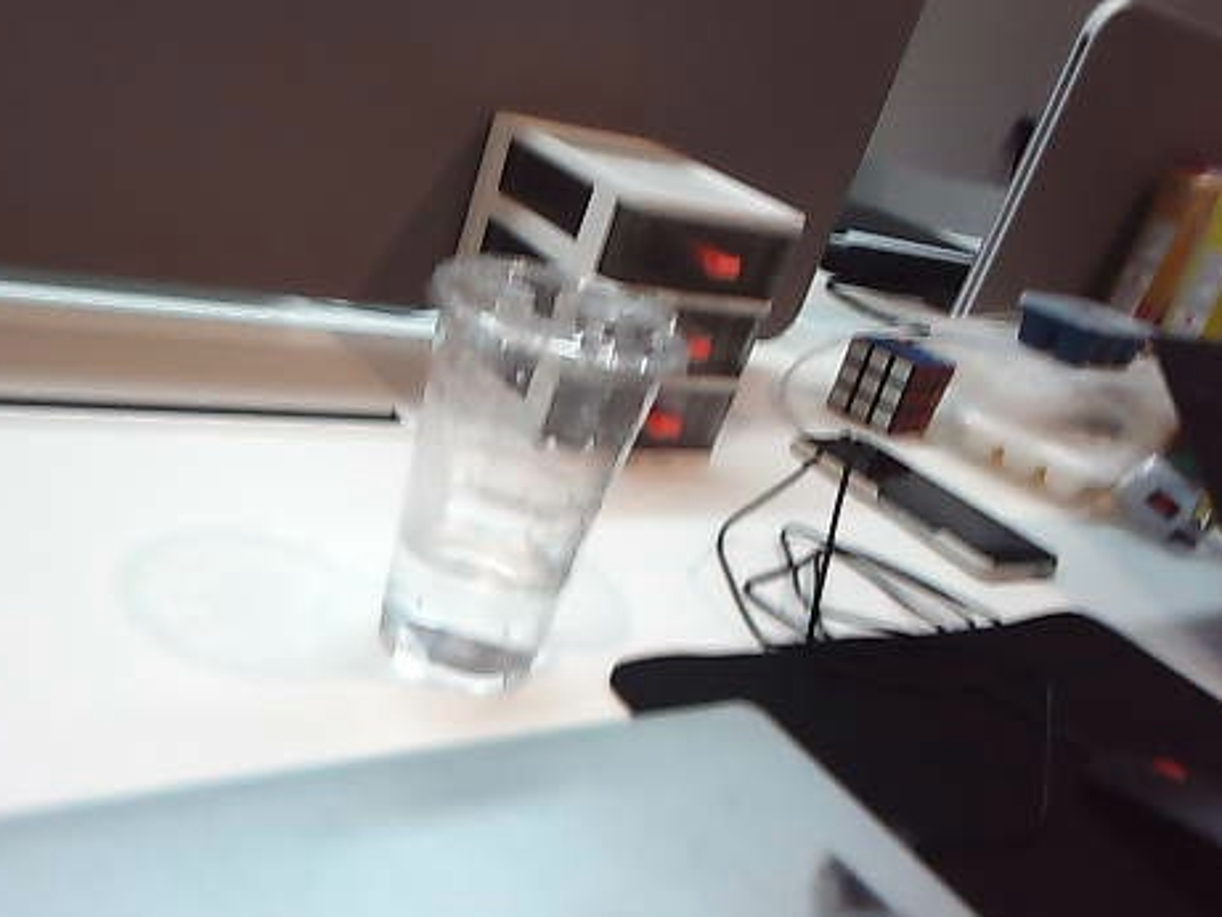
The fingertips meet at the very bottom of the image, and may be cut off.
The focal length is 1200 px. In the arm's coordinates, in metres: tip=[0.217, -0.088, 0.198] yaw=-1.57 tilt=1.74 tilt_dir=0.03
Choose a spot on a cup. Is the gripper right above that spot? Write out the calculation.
Cup: pixel (552, 359)
Where the gripper would land: below the image
Error right in the image ≈ 0.047 m
Error up in the image ≈ 0.297 m
Image right, in the arm's axes = (cos(yaw), sin(yaw)) = (cos(-1.57), sin(-1.57)) = (0.001, -1.000)
Image up, in the arm's axes = (-sin(yaw), cos(yaw)) = (1.000, 0.001)
Move = error right × image right + error up × image up = 0.047 × (0.001, -1.000) + 0.297 × (1.000, 0.001) = (0.297, -0.047) m
New position = tip + move = (0.217, -0.088) + (0.297, -0.047) = (0.514, -0.135) m
Length of the move = √(0.297² + (-0.047)²) = 0.301 m
Lined up (within 0.02 m)? 0.301 ≥ 0.02, so no
